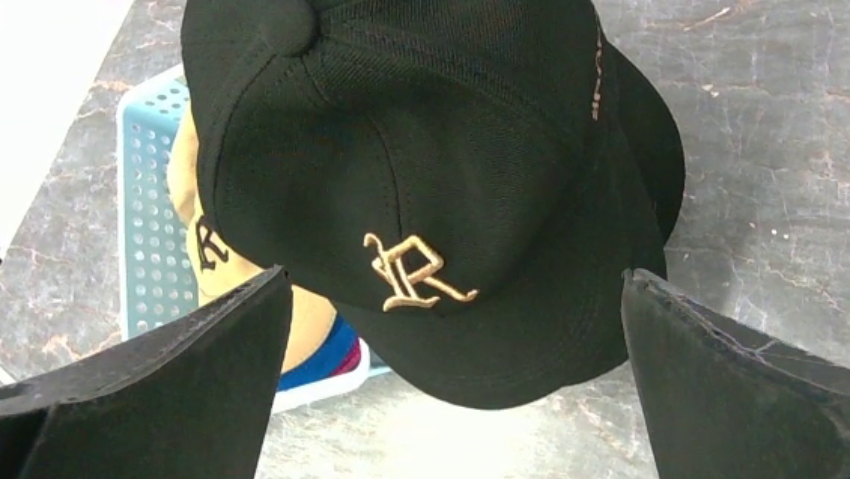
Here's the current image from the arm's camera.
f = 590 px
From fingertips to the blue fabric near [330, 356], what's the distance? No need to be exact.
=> 30 cm
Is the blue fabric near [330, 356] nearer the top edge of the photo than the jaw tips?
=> no
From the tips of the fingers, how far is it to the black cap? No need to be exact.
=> 6 cm
